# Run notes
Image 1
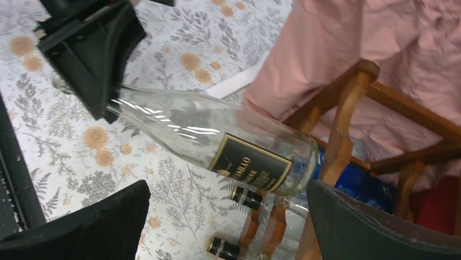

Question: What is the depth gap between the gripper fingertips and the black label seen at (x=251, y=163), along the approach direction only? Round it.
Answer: 10 cm

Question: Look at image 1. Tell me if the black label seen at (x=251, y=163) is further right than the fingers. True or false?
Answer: true

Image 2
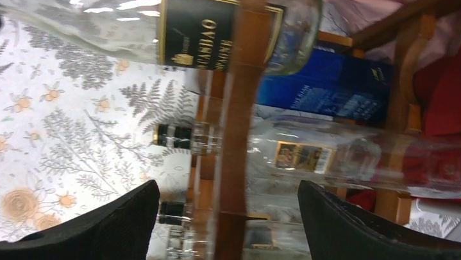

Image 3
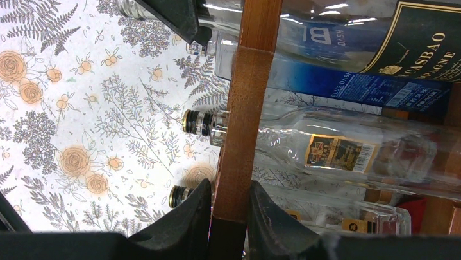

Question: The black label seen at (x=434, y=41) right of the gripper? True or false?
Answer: true

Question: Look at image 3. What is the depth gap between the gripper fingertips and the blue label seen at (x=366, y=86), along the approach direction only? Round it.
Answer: 14 cm

